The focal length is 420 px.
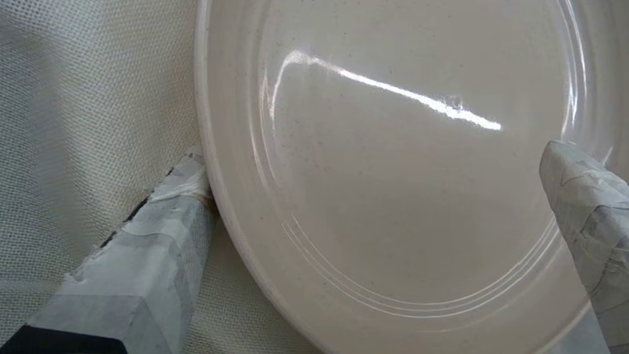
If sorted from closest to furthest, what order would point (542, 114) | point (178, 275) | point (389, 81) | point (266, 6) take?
point (178, 275)
point (266, 6)
point (389, 81)
point (542, 114)

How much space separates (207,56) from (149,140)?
0.96 inches

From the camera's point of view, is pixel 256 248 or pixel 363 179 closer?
pixel 256 248

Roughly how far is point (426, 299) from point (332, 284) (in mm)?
39

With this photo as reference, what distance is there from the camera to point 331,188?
130mm

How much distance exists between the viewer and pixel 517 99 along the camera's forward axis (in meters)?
0.159

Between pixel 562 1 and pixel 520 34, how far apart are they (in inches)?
1.07

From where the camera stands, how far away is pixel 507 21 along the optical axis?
0.499 feet

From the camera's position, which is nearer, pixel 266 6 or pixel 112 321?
pixel 112 321

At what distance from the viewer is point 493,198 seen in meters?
0.159

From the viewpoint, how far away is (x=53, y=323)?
7.0 centimetres

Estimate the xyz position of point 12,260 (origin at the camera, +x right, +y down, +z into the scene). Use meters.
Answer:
(-0.077, 0.021, 0.115)

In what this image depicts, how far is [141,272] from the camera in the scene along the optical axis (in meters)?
0.078

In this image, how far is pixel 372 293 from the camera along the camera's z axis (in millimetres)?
134

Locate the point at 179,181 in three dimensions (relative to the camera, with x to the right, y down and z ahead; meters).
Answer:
(-0.032, 0.001, 0.106)

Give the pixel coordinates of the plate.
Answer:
(404, 165)

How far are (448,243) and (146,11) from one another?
0.387ft

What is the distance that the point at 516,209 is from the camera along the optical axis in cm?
16.3
